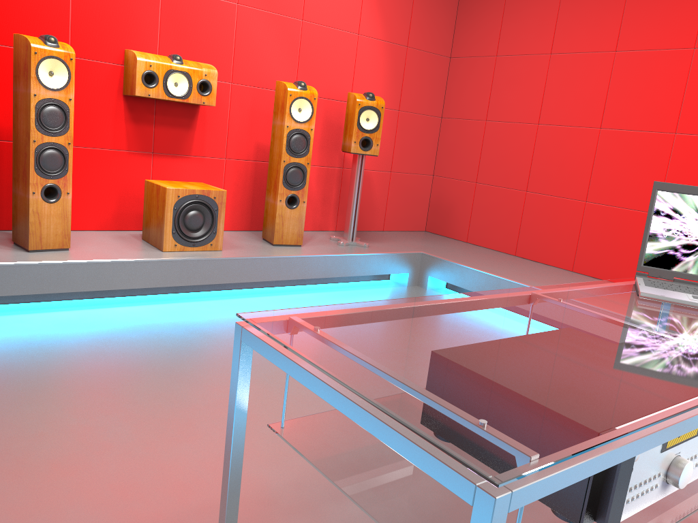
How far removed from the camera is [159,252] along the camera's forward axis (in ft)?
10.9

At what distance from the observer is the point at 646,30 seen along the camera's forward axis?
12.5 feet

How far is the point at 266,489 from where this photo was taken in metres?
1.71

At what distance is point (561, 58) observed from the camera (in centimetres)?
430

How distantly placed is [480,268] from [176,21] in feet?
8.10

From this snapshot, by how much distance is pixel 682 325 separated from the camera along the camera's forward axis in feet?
4.20

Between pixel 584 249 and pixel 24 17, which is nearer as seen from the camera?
pixel 24 17

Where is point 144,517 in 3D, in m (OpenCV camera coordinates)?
(-0.52, 0.65, 1.52)

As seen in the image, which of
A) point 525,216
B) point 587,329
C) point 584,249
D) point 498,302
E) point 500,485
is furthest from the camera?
point 525,216

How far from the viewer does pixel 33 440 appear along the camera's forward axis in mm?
1808

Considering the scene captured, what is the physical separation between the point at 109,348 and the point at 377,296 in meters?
1.84

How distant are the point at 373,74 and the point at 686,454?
4.13 m

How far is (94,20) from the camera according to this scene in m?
3.44

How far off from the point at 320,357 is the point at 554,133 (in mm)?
3977

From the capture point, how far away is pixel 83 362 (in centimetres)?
240

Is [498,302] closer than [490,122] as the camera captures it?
Yes

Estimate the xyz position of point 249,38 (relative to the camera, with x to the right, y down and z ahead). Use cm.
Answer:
(-66, -148, 402)

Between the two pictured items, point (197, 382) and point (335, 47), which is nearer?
point (197, 382)

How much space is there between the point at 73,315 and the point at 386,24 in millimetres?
3163

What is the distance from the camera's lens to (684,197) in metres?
1.69

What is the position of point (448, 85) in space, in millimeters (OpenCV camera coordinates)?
(847, -1505, 5164)

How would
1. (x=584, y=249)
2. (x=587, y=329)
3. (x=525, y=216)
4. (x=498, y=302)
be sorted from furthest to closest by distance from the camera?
(x=525, y=216)
(x=584, y=249)
(x=498, y=302)
(x=587, y=329)

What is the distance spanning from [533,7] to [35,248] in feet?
12.3
